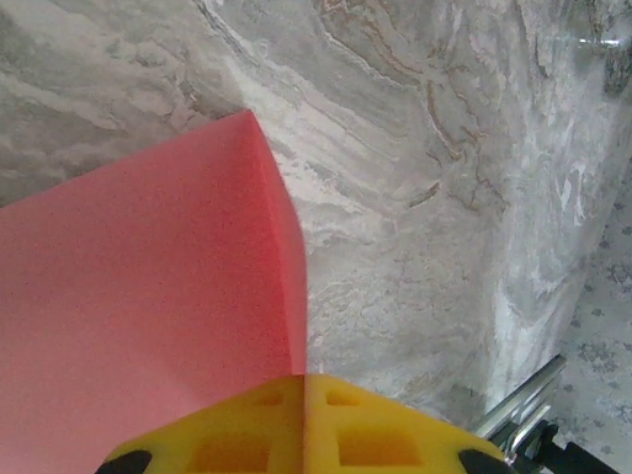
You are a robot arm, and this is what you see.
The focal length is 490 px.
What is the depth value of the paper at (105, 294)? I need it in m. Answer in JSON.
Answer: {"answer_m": 0.108}
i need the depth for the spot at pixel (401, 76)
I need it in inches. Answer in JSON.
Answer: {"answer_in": 6.7}
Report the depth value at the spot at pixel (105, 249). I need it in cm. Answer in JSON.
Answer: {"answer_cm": 10.5}
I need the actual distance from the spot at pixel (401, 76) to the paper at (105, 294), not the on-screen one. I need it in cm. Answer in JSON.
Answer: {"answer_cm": 12.2}
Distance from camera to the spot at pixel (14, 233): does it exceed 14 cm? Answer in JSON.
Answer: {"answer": false}
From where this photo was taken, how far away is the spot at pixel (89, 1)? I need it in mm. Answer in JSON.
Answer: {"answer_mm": 87}
